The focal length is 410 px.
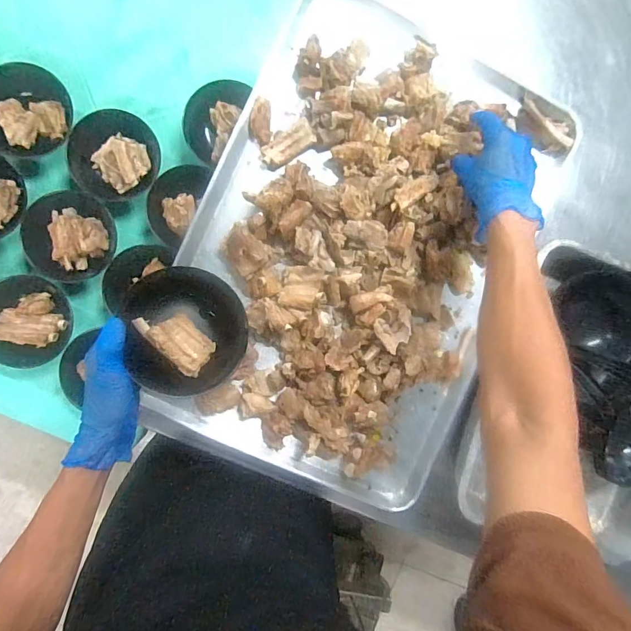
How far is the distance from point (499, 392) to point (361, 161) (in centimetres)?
35.2

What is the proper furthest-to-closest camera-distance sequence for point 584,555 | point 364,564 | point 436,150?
point 364,564, point 436,150, point 584,555

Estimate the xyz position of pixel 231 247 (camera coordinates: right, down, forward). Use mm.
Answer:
(-116, -93, 568)

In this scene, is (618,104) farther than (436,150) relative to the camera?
Yes

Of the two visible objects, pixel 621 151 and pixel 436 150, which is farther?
pixel 621 151

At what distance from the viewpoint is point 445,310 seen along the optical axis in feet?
2.07

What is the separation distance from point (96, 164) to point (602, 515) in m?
1.00

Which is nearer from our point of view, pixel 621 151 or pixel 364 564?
pixel 621 151

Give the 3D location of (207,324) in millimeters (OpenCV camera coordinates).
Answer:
(-131, 11, 491)

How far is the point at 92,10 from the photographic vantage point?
682 millimetres

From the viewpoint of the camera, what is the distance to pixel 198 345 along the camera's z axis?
1.562ft

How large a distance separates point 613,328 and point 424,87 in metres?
0.44

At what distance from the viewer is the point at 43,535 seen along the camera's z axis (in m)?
0.37

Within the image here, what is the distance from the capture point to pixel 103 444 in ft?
1.31

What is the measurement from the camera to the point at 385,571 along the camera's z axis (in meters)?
1.45

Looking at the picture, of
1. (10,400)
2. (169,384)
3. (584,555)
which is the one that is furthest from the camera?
(10,400)

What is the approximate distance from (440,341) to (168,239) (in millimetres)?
464

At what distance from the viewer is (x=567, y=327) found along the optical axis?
0.64m

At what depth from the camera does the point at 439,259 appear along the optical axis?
0.58 m

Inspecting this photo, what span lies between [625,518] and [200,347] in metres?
0.71

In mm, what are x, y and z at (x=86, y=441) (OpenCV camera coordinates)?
(-227, 125, 396)

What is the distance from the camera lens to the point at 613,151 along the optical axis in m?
0.69

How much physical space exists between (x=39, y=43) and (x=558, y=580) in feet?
3.08
